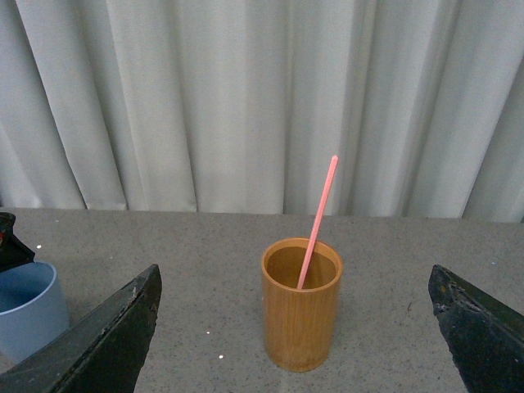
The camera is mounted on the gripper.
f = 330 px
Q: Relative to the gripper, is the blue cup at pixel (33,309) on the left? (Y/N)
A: Y
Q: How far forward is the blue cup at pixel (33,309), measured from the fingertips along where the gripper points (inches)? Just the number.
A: 6.1
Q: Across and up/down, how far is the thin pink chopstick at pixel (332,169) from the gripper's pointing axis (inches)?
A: right 2.5, then down 3.0
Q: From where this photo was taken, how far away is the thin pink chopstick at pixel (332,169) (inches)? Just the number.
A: 13.6
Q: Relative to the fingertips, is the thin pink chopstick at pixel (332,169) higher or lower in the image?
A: higher
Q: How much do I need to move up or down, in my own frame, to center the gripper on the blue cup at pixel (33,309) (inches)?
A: down 7.6
